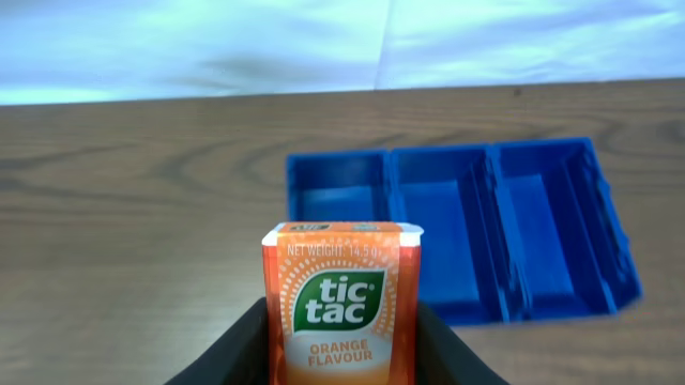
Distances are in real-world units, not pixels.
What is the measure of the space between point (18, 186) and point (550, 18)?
0.595 metres

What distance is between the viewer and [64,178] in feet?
1.307

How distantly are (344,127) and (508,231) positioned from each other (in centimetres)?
22.1

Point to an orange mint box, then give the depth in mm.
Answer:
(343, 280), 70 mm

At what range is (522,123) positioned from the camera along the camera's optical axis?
43.7 centimetres

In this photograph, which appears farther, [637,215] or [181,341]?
[637,215]

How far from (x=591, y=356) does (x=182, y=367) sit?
40.7 centimetres

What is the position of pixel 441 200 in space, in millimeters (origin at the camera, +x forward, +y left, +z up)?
(396, -122, -8)

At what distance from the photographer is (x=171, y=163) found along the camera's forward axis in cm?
40.8

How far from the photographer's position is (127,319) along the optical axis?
0.349 meters

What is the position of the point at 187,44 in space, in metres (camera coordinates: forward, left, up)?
(0.344, 0.147, 0.149)

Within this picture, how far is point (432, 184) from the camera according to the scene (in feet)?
1.317

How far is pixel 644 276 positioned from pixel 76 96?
0.689 meters

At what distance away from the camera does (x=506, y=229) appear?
30.5 cm

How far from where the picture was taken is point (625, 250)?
300mm

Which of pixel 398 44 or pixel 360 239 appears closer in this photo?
pixel 360 239

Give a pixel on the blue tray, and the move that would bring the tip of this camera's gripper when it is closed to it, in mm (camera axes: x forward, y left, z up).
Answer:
(482,306), offset (254, -149, -79)

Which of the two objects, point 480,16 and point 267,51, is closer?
point 480,16

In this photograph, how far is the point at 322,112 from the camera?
43.5 centimetres
